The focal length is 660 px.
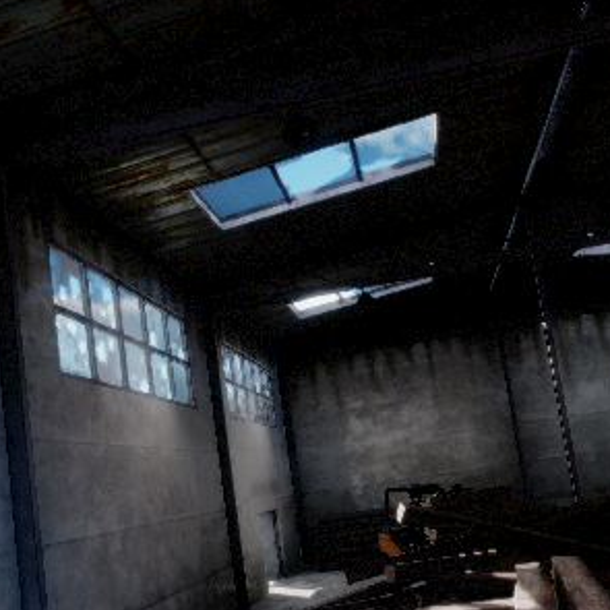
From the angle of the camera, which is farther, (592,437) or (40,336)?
(592,437)

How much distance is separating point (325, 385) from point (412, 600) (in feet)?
40.1

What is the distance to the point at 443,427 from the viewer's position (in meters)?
22.6

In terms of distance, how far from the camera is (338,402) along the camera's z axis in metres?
23.5

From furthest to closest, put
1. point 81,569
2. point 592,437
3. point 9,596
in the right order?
point 592,437 > point 81,569 > point 9,596

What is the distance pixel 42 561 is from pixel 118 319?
5154 millimetres

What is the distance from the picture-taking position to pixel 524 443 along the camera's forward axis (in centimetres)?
2193

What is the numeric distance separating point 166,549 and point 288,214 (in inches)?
273

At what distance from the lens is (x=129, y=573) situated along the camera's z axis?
10.0 meters

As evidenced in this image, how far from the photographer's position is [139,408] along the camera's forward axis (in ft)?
38.7

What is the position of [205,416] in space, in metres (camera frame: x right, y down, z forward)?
(-2.27, 2.67, 15.21)

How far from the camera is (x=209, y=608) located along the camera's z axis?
12.9 meters

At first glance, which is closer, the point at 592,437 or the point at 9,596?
the point at 9,596

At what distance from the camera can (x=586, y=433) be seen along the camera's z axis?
2163 centimetres

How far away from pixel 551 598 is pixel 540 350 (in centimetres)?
1993

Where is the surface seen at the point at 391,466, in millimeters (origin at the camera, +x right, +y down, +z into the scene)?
(3085, 5776, 22567)

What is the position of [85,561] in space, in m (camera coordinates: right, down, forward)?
(-3.04, 3.60, 8.91)

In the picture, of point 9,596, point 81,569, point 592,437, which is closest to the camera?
point 9,596

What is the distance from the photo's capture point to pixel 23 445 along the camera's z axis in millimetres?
7882

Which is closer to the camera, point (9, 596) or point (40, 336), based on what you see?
point (9, 596)

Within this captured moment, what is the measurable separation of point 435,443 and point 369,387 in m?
3.07

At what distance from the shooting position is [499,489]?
1583 cm

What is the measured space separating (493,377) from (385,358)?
12.5 ft
